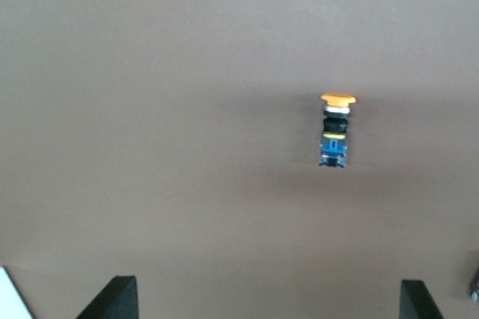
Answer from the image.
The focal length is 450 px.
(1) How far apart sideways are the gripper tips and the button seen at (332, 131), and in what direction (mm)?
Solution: It comes to 47 mm to the right.
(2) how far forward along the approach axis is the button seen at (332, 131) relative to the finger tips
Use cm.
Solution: The button seen at (332, 131) is 33.4 cm ahead.
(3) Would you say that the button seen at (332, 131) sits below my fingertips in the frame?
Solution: No.
